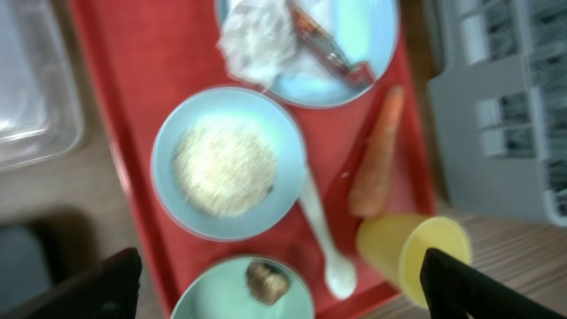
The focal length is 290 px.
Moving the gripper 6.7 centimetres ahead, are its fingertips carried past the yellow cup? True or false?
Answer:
False
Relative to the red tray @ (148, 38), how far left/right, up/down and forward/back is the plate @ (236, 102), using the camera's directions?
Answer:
Right: 7.8 centimetres; down: 5.7 centimetres; back: 0.8 centimetres
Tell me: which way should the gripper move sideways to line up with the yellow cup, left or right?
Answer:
Right
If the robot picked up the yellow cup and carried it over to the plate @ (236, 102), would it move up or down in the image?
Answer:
Up
